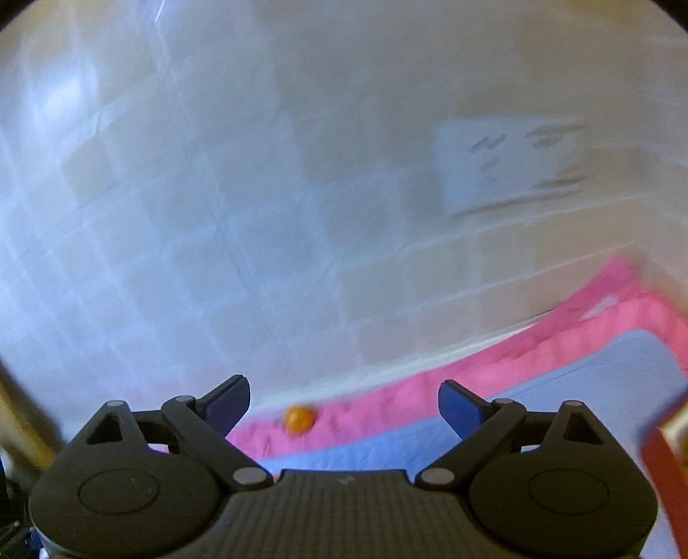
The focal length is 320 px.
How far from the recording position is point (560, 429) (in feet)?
0.213

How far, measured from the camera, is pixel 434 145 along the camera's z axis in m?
0.242

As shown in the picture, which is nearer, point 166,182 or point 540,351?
point 166,182

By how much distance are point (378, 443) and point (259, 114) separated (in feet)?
1.142

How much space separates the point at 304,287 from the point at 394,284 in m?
0.090

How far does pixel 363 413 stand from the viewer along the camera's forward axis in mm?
377

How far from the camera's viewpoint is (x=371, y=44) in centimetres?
18.7

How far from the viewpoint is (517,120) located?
0.226 metres

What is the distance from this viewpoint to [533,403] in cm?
32.1

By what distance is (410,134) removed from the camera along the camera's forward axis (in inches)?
9.27

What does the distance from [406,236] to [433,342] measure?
14.7cm

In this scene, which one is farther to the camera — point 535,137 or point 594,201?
point 594,201

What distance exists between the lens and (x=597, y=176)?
0.259 meters

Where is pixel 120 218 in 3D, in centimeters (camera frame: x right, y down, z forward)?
(-22.0, -8.3, 24.6)

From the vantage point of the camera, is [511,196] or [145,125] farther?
[511,196]

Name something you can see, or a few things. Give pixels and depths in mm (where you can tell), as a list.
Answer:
- pink towel (430, 400)
- paper label (512, 168): 254 mm

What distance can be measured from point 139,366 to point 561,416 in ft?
1.461

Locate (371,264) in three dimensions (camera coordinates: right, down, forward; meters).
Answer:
(0.023, -0.038, 0.308)
